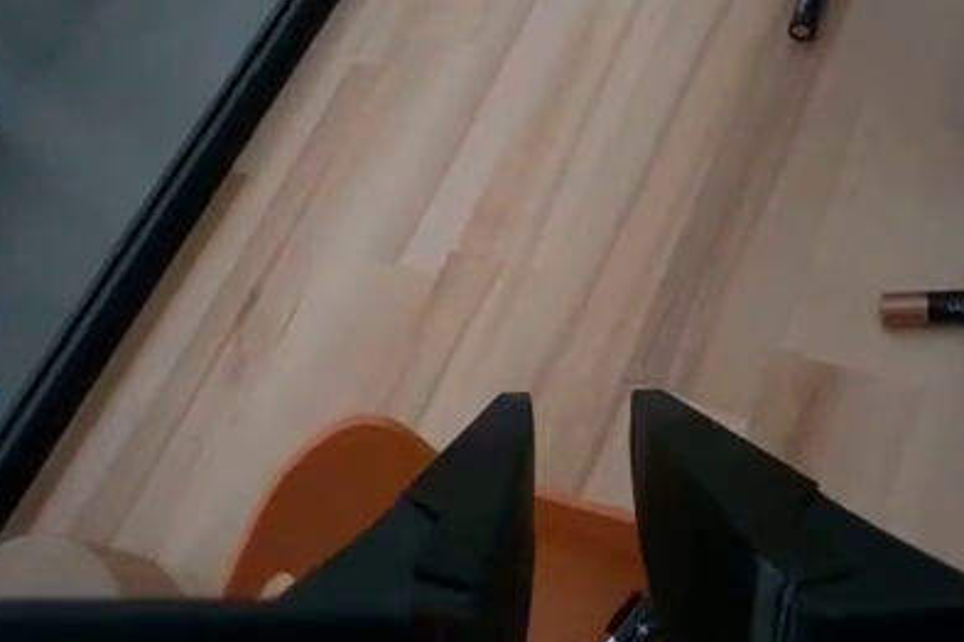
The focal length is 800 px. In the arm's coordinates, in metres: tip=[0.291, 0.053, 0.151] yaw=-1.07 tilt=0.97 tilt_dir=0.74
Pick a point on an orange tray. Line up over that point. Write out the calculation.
Orange tray: at (364, 459)
Going straight down, the gripper lands at: (710, 629)
Gap right in the image ≈ -0.082 m
Gap up in the image ≈ 0.038 m
Image right, in the arm's axes = (cos(yaw), sin(yaw)) = (cos(-1.07), sin(-1.07)) = (0.480, -0.877)
Image up, in the arm's axes = (-sin(yaw), cos(yaw)) = (0.877, 0.480)
Move = gap right * image right + gap up * image up = -0.082 * (0.480, -0.877) + 0.038 * (0.877, 0.480) = (-0.006, 0.090) m
Goal = tip + move = (0.291, 0.053) + (-0.006, 0.090) = (0.285, 0.143) m
Length of the move = sqrt((-0.006)^2 + 0.090^2) = 0.090 m
Lined up before moving (within 0.02 m)? 0.090 >= 0.02, so no
